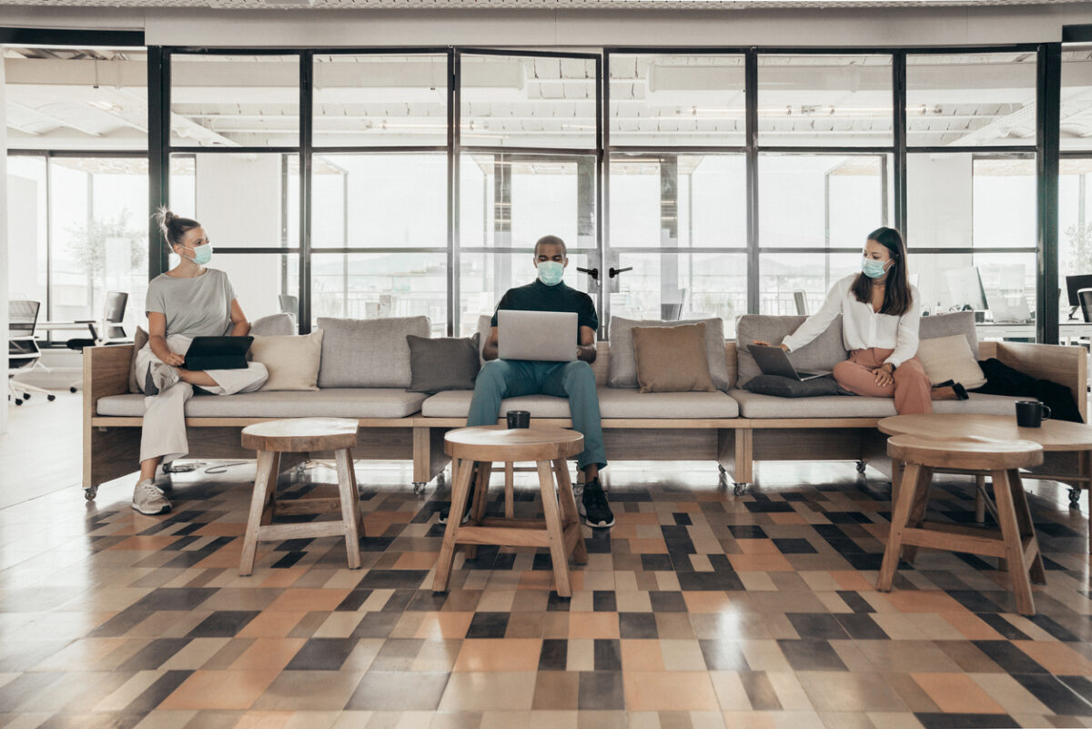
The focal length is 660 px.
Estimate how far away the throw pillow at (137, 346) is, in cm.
345.5
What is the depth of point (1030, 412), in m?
2.34
